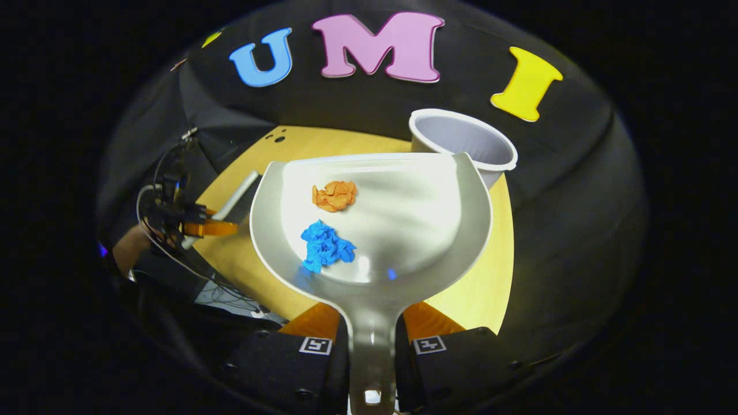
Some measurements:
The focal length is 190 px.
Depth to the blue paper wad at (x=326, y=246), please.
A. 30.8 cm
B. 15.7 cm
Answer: B
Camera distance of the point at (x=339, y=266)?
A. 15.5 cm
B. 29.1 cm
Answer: A
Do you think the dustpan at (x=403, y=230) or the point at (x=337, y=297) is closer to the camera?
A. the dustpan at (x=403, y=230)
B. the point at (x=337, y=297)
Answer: B
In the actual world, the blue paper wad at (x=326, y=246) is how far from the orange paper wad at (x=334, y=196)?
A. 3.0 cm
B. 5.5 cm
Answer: B
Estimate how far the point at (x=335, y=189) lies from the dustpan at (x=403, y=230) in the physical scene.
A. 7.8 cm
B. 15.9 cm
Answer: A
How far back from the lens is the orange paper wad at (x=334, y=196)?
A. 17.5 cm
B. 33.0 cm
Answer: A
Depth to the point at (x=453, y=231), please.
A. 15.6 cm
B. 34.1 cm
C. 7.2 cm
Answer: A
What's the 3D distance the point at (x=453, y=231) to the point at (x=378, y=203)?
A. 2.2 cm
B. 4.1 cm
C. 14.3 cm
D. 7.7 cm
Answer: D
